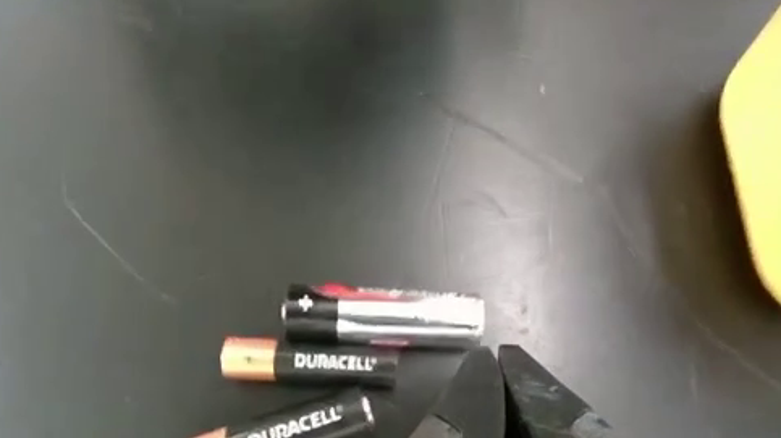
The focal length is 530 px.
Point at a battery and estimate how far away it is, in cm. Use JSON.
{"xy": [333, 312], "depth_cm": 12.0}
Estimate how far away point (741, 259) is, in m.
0.15
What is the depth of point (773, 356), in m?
0.15
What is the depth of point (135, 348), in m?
0.13
